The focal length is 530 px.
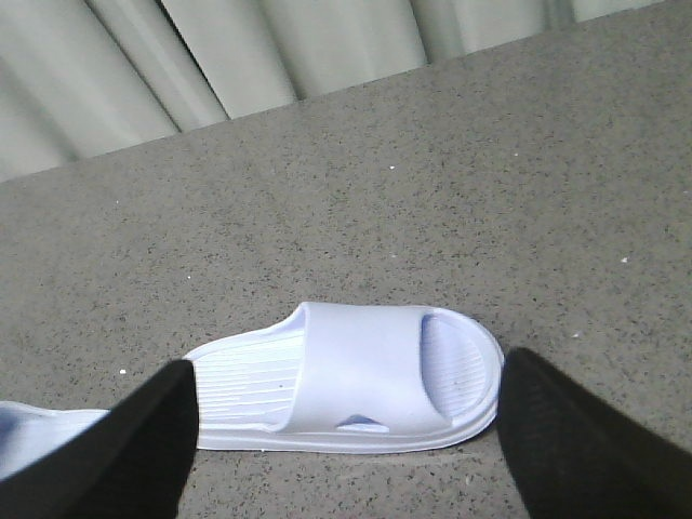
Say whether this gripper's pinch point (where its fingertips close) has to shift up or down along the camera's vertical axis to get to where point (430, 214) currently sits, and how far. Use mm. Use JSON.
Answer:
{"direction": "up", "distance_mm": 62}

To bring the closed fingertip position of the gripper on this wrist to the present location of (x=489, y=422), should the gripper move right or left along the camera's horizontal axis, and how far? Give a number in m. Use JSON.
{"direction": "right", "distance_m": 0.081}

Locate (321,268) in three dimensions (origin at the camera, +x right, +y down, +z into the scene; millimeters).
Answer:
(-25, 18, 464)

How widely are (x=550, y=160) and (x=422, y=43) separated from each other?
25.4cm

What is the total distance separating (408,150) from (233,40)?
0.844ft

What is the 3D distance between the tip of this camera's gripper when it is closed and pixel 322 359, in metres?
0.214

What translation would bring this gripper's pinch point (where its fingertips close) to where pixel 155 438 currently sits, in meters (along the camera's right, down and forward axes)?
(-0.034, 0.000, -0.027)

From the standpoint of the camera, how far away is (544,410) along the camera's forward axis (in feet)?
0.305

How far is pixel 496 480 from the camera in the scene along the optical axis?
12.03 inches

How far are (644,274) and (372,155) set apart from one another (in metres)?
0.284

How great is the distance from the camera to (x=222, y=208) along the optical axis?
0.573m

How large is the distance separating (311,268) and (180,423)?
1.208ft

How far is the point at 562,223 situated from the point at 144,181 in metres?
0.495

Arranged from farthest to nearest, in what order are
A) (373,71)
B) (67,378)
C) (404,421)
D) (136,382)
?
(373,71), (67,378), (136,382), (404,421)

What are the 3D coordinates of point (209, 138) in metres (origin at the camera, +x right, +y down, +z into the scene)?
(-0.182, -0.141, 0.685)

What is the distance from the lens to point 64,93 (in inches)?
27.47

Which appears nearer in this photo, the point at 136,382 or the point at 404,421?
the point at 404,421

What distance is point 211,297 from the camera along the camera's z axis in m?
0.484

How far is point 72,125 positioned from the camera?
0.736m

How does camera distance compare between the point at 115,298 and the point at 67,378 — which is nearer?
the point at 67,378

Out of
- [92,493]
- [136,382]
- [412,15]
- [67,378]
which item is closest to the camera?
[92,493]

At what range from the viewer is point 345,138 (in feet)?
1.929

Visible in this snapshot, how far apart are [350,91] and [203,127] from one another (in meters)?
0.207

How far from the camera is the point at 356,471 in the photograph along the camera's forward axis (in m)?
0.335

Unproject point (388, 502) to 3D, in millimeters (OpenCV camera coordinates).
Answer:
(23, 151, 316)

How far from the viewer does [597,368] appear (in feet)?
1.087

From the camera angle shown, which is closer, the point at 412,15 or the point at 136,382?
the point at 136,382
